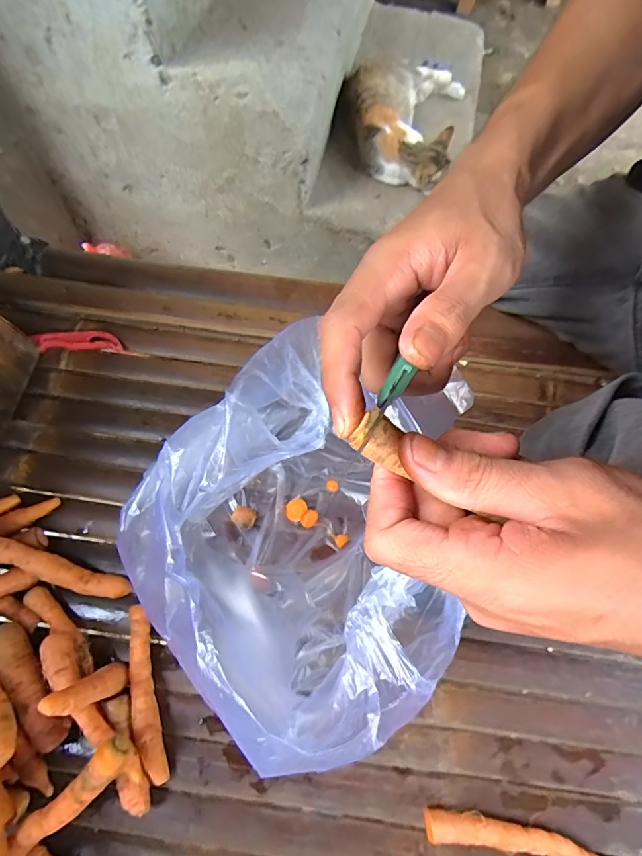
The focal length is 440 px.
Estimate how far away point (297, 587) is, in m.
0.24
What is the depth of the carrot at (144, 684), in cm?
31.2
